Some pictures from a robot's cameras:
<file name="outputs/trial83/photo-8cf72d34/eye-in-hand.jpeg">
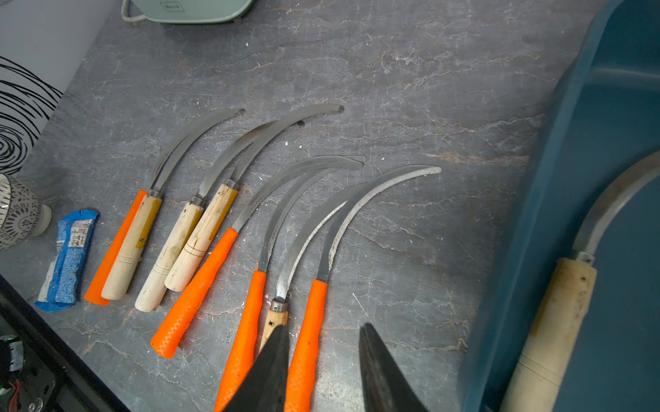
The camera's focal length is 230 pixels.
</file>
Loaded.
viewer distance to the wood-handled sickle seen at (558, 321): 0.16 meters.
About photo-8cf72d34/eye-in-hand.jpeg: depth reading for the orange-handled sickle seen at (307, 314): 0.23 meters.
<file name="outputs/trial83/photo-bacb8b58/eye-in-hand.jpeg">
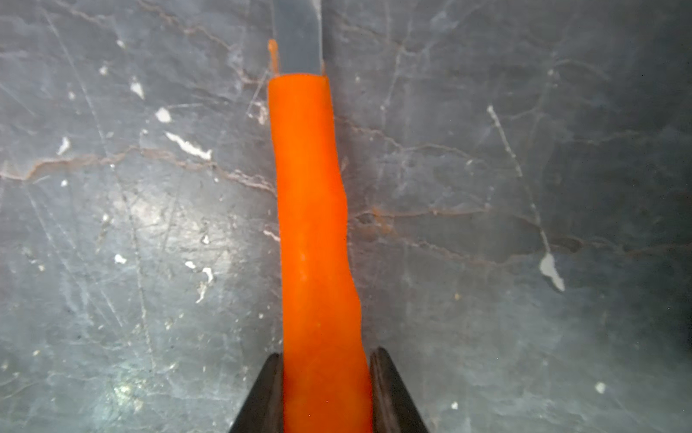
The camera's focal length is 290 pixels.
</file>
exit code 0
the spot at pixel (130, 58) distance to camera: 0.07 meters.
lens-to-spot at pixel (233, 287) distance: 0.09 meters.
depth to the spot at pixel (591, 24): 0.09 meters.
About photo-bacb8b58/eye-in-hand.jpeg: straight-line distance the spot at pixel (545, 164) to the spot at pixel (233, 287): 0.11 meters.
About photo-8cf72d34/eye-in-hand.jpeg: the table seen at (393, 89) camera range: 0.27 meters.
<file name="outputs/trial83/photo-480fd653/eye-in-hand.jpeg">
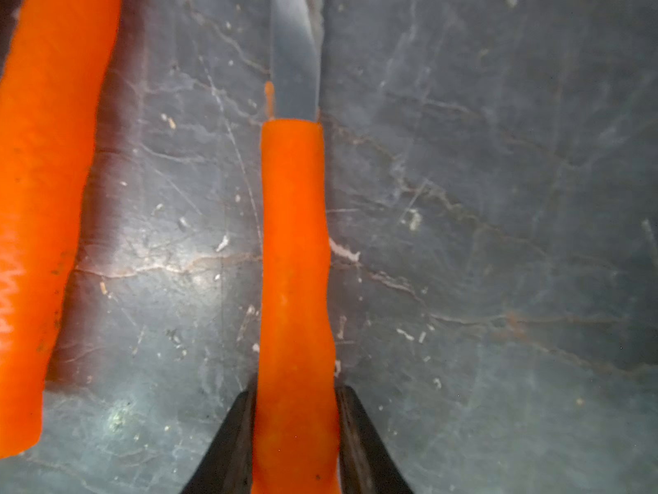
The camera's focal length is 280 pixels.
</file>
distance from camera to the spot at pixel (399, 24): 0.07 meters.
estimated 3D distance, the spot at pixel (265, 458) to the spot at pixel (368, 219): 0.07 meters.
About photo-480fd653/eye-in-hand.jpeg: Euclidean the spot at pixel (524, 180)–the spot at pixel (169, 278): 0.11 meters.
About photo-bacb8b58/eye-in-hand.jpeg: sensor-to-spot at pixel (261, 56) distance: 0.08 meters.
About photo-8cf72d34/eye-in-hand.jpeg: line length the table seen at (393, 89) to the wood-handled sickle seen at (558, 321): 0.25 meters.
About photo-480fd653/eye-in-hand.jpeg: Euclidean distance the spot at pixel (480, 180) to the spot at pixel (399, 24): 0.04 meters.
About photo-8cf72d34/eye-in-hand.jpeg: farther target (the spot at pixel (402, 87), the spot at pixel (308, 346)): The spot at pixel (402, 87).
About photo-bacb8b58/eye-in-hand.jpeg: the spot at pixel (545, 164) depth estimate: 0.10 meters.
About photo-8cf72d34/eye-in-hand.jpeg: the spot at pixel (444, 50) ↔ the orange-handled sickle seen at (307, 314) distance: 0.31 meters.
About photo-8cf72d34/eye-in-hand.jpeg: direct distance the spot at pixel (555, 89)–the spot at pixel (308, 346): 0.33 meters.
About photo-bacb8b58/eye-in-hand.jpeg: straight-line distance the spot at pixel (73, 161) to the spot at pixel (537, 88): 0.14 meters.
